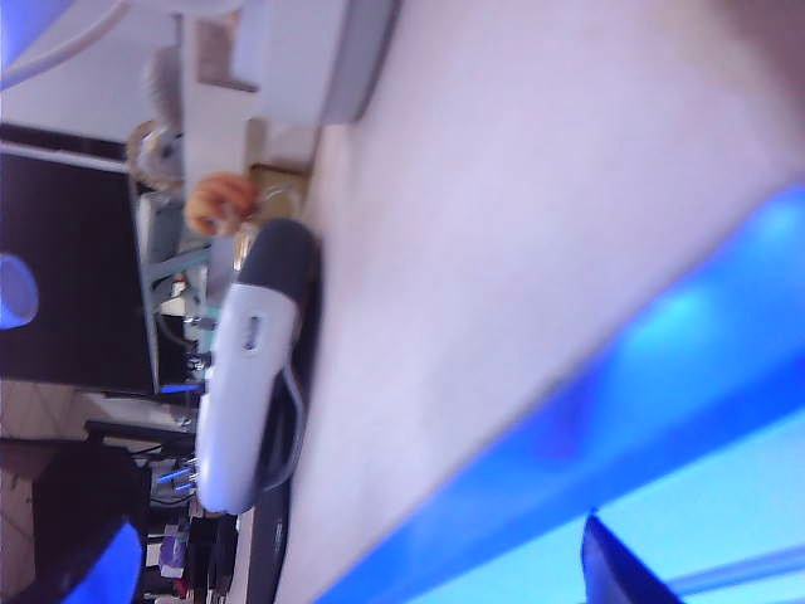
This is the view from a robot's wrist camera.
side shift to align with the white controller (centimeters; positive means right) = -8.0
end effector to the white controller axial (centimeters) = 19.0
